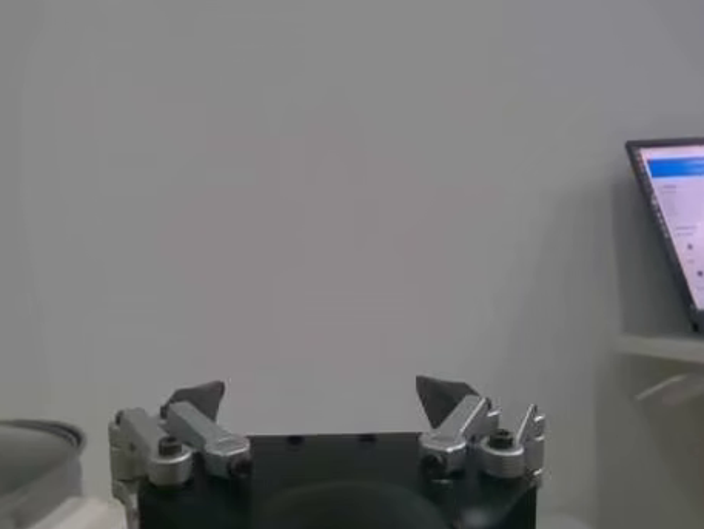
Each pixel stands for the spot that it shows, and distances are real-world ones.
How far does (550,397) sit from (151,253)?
54.2 centimetres

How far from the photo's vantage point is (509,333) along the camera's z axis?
2.191ft

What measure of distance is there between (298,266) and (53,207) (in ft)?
1.030

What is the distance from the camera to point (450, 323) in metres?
0.658

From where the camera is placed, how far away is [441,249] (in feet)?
2.170

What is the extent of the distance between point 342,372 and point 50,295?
14.92 inches

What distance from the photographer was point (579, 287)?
0.684 metres

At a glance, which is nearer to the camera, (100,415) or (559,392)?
(100,415)

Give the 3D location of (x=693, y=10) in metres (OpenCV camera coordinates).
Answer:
(0.458, -0.342, 0.732)

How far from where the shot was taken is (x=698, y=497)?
2.243 feet

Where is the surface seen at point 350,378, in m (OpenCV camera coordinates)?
(-0.003, 0.144, 0.640)

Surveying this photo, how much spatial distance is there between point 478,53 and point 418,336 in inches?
14.74

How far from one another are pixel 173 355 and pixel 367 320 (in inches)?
9.86

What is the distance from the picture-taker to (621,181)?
2.300ft

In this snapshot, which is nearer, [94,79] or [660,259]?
[94,79]

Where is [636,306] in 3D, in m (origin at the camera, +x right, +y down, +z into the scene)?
(0.371, 0.055, 0.692)

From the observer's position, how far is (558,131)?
2.270 ft

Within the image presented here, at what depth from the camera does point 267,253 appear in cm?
63.5

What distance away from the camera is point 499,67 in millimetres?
684

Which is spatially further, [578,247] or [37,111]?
[578,247]

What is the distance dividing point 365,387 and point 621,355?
337 millimetres
